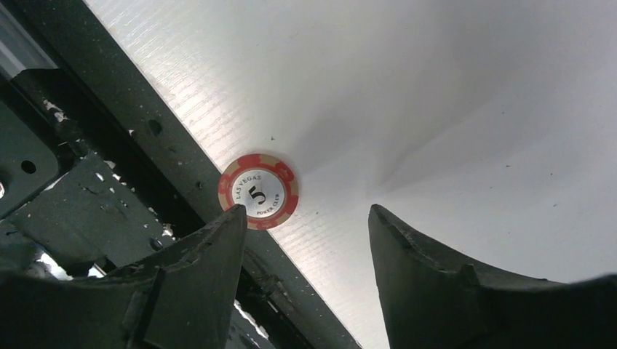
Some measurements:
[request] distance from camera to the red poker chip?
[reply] Close to 15.5 cm.
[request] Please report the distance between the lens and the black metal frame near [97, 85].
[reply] Depth: 15.7 cm.
